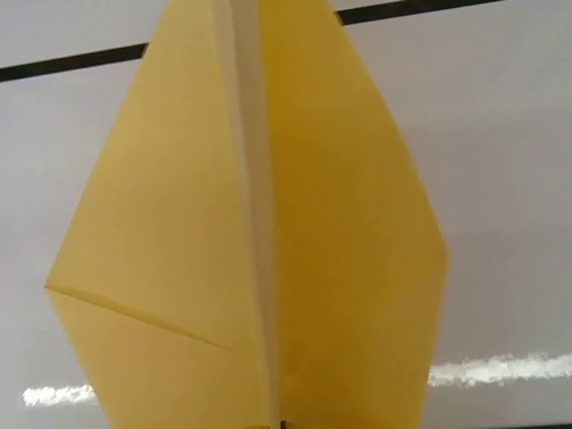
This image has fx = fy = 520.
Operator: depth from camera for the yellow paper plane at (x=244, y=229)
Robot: I'd estimate 12.2 cm.
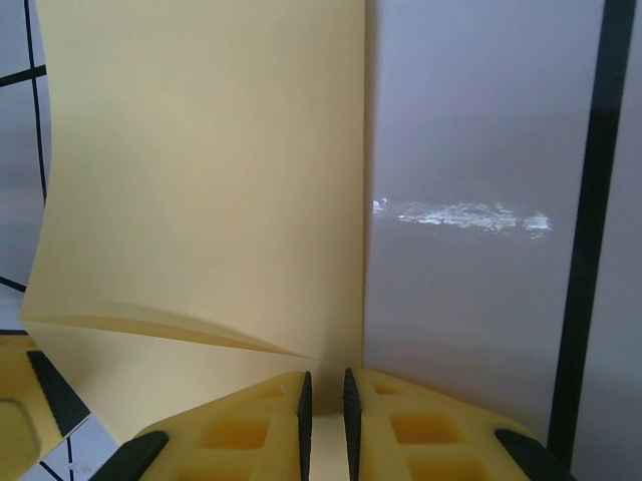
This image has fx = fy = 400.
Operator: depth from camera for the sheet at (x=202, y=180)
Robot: I'd estimate 11.6 cm.
